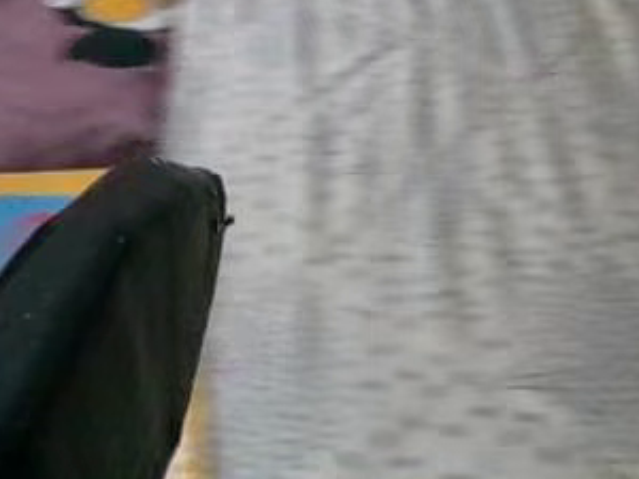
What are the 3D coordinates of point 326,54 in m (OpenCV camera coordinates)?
(0.005, -0.117, 0.546)

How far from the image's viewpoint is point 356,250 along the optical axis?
429mm

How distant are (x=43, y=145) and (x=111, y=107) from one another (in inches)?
2.30

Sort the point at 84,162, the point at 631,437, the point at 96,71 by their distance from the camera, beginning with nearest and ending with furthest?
the point at 631,437, the point at 84,162, the point at 96,71

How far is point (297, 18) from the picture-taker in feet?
1.896

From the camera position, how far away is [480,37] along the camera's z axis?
0.553 meters

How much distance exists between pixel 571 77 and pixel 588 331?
196 mm

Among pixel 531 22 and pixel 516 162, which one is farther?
pixel 531 22

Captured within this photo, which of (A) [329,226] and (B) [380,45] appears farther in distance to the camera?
(B) [380,45]

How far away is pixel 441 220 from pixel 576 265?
2.77 inches

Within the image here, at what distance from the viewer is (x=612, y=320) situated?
390 mm

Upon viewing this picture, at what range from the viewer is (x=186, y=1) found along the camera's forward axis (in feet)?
1.957

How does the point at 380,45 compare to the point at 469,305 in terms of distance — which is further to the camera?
the point at 380,45

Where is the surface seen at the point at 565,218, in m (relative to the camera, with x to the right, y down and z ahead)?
(0.125, -0.010, 0.435)

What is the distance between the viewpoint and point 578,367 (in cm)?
37.5

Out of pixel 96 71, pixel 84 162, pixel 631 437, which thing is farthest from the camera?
pixel 96 71

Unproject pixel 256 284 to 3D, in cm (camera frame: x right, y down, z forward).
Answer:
(-2.8, 2.0, 41.8)

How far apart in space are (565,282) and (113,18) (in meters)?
0.321

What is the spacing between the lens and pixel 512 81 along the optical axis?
20.37 inches

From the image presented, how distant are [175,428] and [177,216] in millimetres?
22

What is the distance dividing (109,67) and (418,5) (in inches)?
8.21

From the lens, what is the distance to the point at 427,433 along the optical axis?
35.9 cm

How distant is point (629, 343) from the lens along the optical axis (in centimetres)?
38.1
